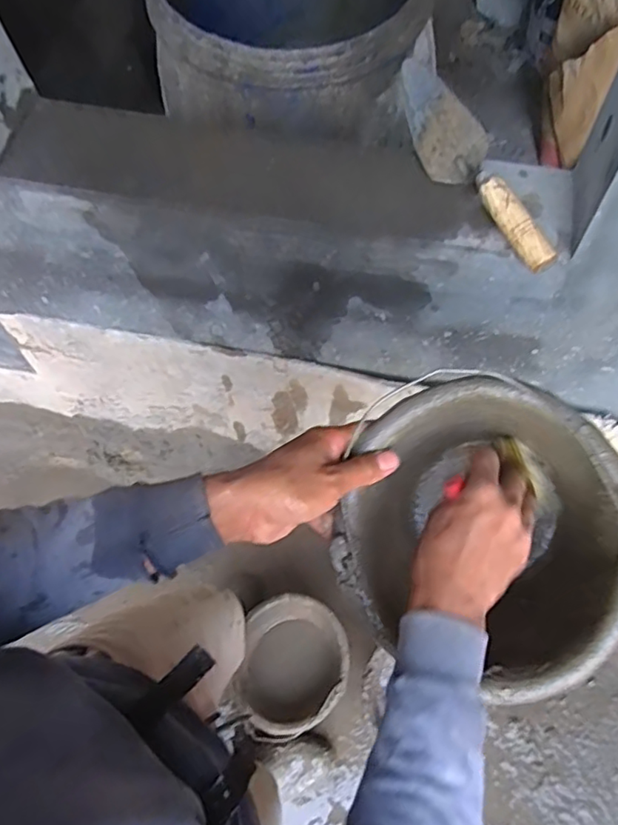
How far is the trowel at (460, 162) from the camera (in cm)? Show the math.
Edges: (402, 65), (546, 267)
Actual size ≈ 29.2 cm
Apparent size = √((546 - 402)² + (267 - 65)²) = 248 px
Focal length ≈ 590 px
Distance from the camera = focal length · actual size / apparent size = 590 · 29.2 / 248 = 69.5 cm
